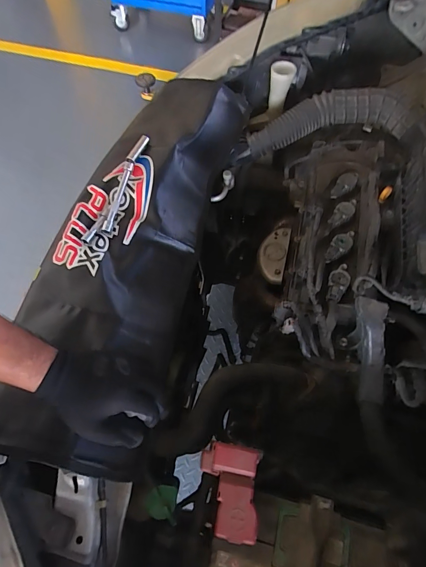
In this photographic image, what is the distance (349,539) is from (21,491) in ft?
1.306

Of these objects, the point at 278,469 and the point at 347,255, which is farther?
the point at 347,255

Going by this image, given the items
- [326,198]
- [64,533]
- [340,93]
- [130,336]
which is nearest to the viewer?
[64,533]

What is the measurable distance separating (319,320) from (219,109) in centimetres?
51.8

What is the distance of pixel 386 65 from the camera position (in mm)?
1047

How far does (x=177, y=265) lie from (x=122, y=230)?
0.115 metres

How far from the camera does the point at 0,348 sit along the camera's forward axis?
0.375 metres

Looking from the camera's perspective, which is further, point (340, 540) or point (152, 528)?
point (152, 528)

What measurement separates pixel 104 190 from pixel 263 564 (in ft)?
2.013

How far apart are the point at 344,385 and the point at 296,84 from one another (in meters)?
0.721

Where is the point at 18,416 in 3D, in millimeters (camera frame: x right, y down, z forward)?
(-250, 171, 434)

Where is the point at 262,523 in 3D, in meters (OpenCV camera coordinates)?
(0.060, 0.293, 0.413)

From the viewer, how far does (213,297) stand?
4.769 ft

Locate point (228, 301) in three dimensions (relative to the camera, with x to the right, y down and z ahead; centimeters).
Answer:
(6.3, 7.5, 142.3)

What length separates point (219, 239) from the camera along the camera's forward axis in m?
1.260

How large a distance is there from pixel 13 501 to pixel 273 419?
0.491 metres

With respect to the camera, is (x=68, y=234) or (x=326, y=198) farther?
(x=326, y=198)

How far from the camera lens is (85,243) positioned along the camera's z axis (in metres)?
0.567

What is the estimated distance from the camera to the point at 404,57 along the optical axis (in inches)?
41.11

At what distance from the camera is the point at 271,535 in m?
0.409

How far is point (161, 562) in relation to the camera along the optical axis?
0.532 metres

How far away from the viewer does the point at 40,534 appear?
38.3 centimetres

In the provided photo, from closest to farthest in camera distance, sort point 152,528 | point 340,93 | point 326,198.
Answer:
point 152,528, point 326,198, point 340,93
